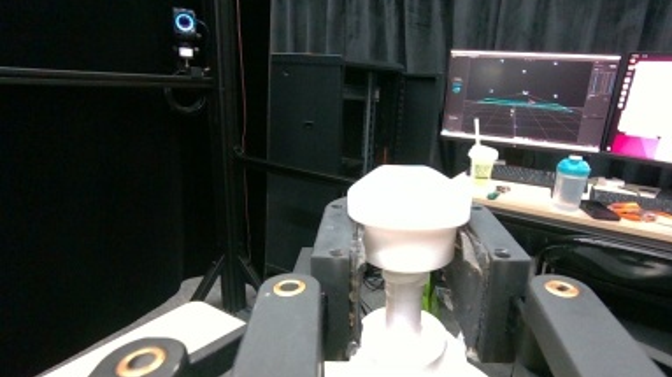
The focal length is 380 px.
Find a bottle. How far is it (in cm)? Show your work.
Position in the image: (572, 172)
Opposite edges: (561, 209), (577, 157)
Size in pixels = √((577 - 561)² + (209 - 157)²) = 54 px
True size ≈ 15.7 cm
Depth = focal length × true size / size in pixels = 380 × 15.7 / 54 = 110.5 cm
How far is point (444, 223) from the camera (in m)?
0.088
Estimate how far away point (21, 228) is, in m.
1.105
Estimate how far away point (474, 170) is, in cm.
135.6
